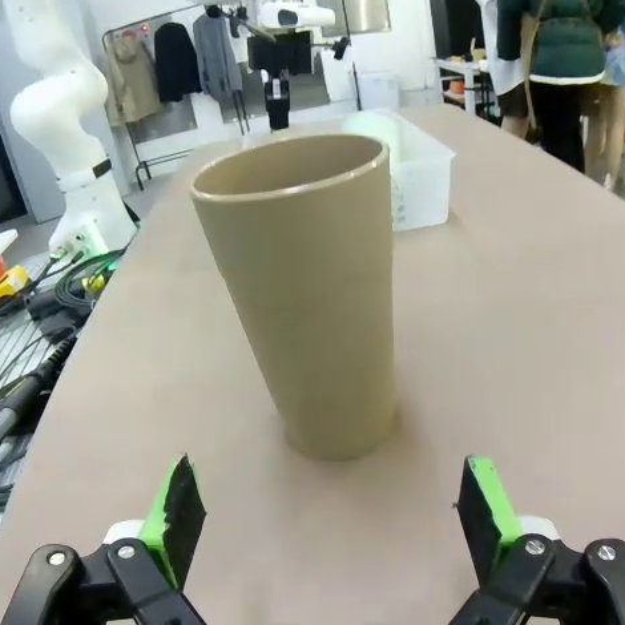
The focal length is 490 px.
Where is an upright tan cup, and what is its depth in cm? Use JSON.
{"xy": [302, 281], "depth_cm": 18.4}
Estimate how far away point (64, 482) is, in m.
0.271
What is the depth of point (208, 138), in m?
3.711
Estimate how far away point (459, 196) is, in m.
0.533
